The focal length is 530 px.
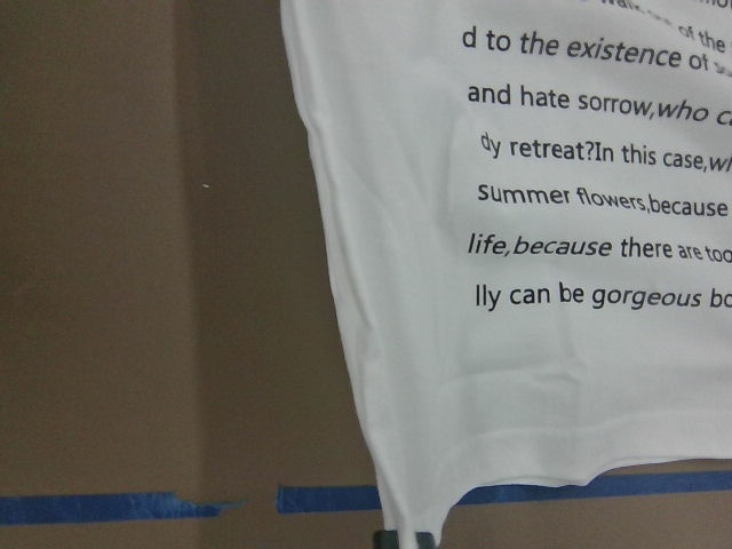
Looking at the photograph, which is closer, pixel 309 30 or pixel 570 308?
pixel 309 30

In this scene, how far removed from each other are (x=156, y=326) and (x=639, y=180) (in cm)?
21.5

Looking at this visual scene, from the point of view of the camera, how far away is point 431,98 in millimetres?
211

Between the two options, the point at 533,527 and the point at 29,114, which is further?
the point at 533,527

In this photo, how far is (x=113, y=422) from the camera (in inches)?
7.49

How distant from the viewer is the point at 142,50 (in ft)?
0.63

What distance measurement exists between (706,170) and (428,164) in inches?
5.64

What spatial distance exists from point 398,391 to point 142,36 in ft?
0.51

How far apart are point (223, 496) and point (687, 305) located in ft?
0.71

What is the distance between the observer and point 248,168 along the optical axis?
20.1cm

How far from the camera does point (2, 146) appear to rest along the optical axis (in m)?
0.18

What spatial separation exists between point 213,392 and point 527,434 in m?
0.13

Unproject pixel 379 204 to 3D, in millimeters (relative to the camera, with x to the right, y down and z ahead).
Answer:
(4, -25, 183)

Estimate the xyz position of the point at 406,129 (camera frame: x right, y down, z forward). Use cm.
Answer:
(1.5, -5.6, 20.3)

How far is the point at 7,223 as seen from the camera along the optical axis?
18.1 cm

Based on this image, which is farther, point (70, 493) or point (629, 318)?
point (629, 318)

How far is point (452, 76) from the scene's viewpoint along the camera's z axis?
217 mm

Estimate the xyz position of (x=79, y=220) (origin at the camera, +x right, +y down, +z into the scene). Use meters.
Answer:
(-0.101, -0.020, 0.187)

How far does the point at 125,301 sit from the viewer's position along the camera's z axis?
0.19m

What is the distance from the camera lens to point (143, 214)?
0.19 m

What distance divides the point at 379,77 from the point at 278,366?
0.12 m

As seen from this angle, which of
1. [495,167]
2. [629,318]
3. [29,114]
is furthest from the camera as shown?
[629,318]

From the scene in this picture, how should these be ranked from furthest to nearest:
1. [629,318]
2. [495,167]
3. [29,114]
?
1. [629,318]
2. [495,167]
3. [29,114]
